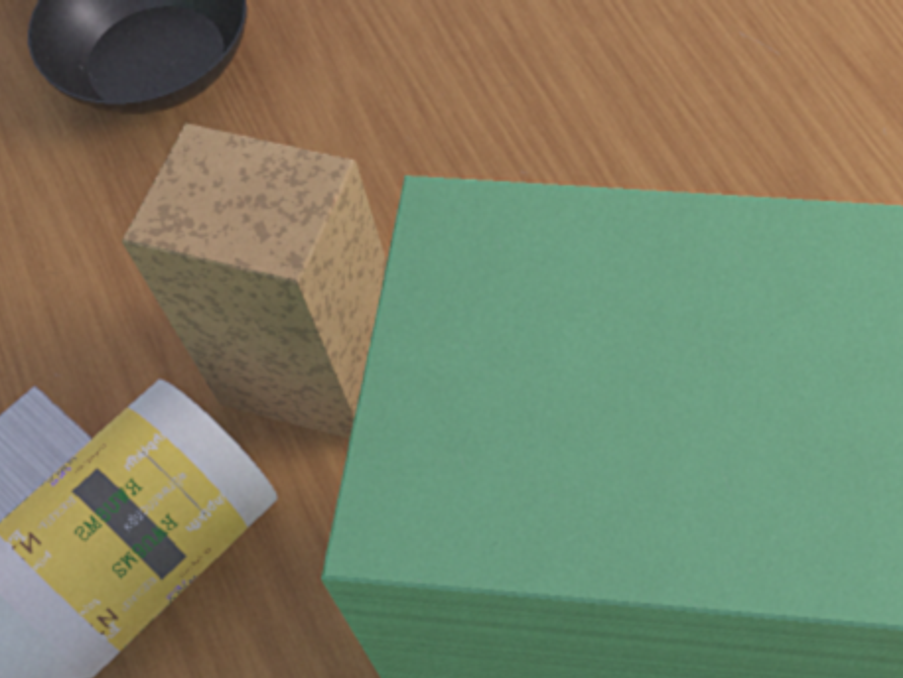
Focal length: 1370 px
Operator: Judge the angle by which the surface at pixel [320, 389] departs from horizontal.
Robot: 90 deg
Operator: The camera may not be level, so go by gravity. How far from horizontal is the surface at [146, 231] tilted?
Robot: 0 deg
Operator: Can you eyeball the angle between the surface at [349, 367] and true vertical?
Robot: 0 deg
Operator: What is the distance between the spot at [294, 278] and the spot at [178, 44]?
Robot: 255 millimeters
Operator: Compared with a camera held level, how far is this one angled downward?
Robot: 59 deg
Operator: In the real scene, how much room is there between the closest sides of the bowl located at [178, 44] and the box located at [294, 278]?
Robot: 99 millimeters
